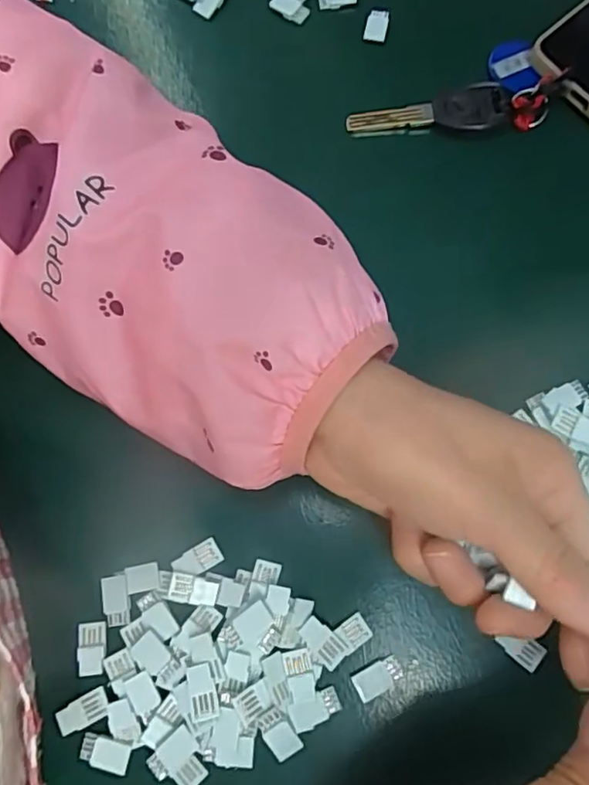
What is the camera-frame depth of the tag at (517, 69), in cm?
31.2
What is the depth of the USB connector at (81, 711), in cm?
24.1
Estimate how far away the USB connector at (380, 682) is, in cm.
24.2
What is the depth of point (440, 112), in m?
0.300
